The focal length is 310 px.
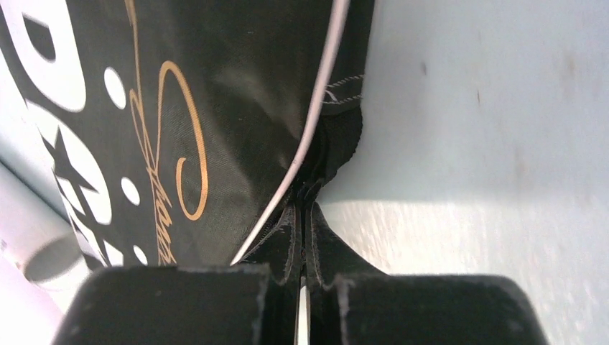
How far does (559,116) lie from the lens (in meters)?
0.089

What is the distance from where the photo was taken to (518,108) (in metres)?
0.093

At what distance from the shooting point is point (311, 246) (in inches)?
3.60

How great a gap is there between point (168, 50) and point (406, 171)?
11.7 cm

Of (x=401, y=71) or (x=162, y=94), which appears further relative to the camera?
(x=162, y=94)

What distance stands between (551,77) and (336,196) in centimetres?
8.9

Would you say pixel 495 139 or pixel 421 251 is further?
pixel 421 251

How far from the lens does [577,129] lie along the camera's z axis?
0.089 m

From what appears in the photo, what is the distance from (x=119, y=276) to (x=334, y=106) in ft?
0.312

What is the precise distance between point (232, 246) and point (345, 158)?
7.9 centimetres

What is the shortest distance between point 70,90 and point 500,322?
26.2 cm

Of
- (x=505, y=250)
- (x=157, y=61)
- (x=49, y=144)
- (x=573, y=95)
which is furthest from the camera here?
(x=49, y=144)

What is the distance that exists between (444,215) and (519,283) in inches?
1.51

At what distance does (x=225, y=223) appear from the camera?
160 mm

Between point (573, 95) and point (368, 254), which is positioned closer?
point (573, 95)

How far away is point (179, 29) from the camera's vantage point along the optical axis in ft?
0.425

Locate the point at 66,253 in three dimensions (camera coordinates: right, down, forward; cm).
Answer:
(-28.7, 9.6, 36.5)

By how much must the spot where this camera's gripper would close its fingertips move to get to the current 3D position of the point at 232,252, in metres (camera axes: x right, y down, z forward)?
(-0.038, 0.026, 0.015)

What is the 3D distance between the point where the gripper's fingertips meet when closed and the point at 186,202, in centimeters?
7.1

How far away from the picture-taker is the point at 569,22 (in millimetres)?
79

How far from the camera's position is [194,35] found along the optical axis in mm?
127

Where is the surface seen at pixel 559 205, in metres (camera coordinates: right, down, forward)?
(0.082, 0.011, 0.100)

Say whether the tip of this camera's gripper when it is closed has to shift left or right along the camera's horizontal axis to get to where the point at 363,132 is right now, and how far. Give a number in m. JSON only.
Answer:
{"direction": "right", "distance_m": 0.024}

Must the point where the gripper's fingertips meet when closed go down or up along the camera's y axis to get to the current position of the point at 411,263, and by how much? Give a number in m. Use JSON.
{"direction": "down", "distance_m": 0.025}

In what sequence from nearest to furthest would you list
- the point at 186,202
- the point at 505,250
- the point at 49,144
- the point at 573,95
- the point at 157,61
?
the point at 573,95, the point at 505,250, the point at 157,61, the point at 186,202, the point at 49,144

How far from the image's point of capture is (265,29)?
11.1 centimetres

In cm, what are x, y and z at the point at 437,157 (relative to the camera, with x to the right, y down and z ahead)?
(4.7, -0.6, 11.3)
